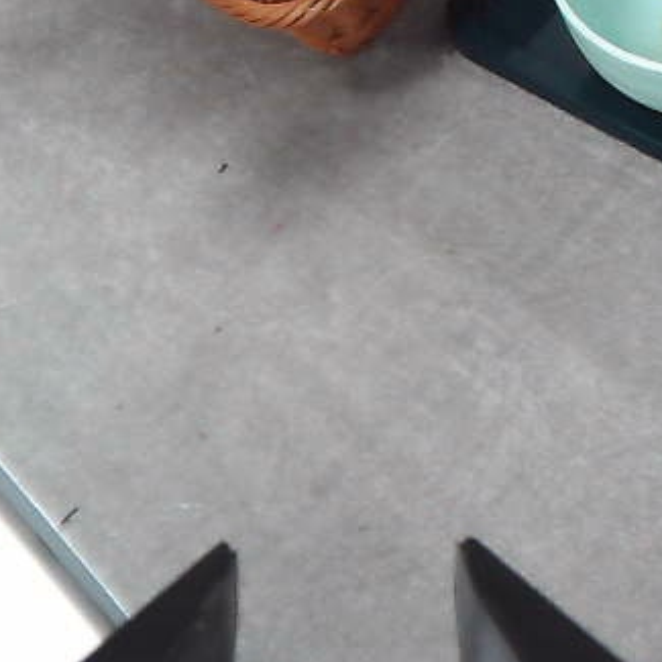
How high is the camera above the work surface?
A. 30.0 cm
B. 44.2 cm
A
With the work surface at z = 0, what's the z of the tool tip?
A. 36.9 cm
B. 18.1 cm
B
